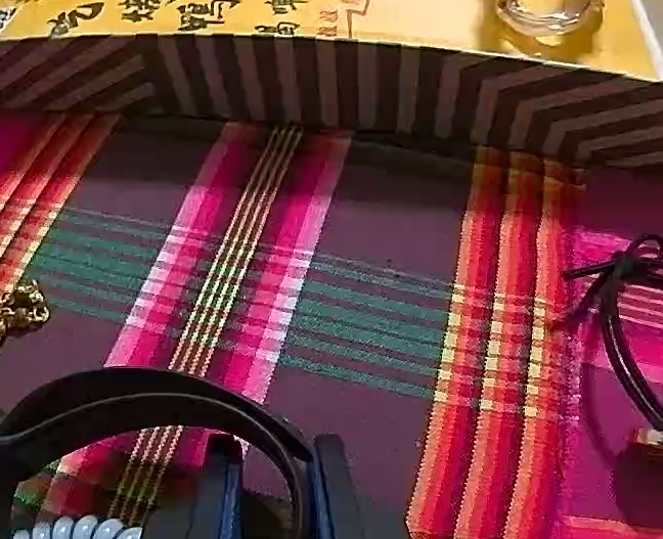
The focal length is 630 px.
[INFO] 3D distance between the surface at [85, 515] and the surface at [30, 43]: 5.4 in
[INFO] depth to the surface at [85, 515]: 4.5 in
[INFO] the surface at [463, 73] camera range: 6.2 in
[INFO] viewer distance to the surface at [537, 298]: 6.0 in
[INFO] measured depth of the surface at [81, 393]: 4.6 in
